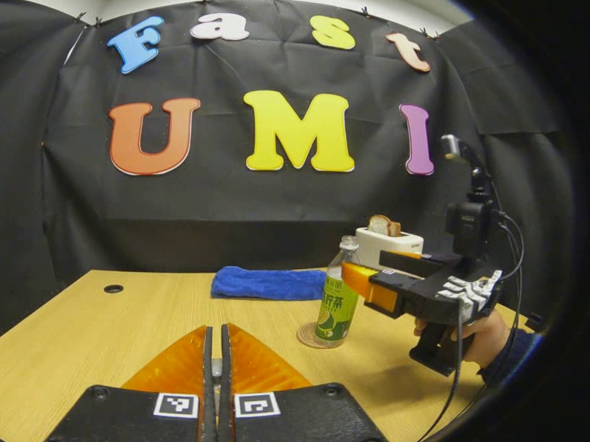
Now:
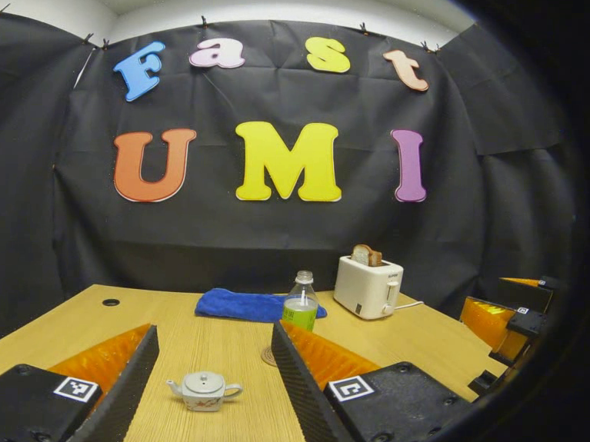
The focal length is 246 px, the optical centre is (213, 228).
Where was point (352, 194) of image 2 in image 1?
[365, 165]
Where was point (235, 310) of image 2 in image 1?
[255, 288]
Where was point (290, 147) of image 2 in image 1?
[301, 116]
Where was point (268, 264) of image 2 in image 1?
[281, 238]
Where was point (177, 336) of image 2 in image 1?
[197, 321]
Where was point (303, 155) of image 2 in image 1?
[315, 125]
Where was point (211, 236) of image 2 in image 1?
[221, 209]
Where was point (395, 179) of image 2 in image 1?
[404, 152]
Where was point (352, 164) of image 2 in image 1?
[363, 135]
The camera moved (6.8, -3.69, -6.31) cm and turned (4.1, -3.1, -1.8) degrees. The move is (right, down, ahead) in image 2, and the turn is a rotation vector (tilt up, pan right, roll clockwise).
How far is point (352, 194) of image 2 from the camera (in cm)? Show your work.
Match in image 1: (365, 165)
Lens distortion: too large to triangulate
Depth ~ 69.5 cm
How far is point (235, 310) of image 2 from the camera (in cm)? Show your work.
Match in image 1: (255, 288)
Lens distortion: too large to triangulate
Depth ~ 60.8 cm
